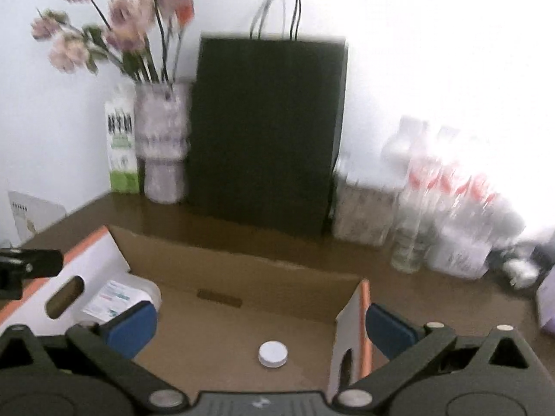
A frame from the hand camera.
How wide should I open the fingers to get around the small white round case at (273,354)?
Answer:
1.2 inches
